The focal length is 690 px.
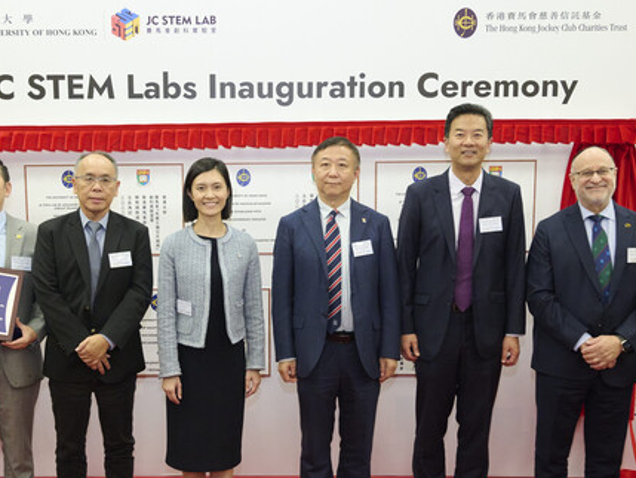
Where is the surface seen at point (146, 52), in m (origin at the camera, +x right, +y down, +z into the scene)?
(-1.04, -1.10, 4.15)

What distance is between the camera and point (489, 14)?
14.1 ft

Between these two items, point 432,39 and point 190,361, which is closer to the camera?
point 190,361

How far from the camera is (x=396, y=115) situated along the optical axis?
14.0 ft

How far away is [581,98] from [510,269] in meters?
1.60

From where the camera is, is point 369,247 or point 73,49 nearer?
point 369,247

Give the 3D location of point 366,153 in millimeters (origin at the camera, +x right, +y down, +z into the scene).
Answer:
(286, -506, 4295)

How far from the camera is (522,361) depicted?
440 cm

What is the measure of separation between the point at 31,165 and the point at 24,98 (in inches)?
15.5

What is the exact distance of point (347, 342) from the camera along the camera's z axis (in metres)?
3.18

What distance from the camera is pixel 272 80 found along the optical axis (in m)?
4.21

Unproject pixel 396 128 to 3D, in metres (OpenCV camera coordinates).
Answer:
(0.45, -0.64, 4.22)

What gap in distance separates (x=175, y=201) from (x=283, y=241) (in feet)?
4.22

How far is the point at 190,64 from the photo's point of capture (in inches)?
164

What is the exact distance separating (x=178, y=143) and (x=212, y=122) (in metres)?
0.26

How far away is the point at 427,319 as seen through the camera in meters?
3.24

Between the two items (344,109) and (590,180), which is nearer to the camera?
(590,180)

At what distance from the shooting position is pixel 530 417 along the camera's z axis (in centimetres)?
440

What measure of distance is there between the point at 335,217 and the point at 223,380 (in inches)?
36.1

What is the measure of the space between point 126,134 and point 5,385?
166 centimetres

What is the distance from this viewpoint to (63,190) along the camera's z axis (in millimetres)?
4145
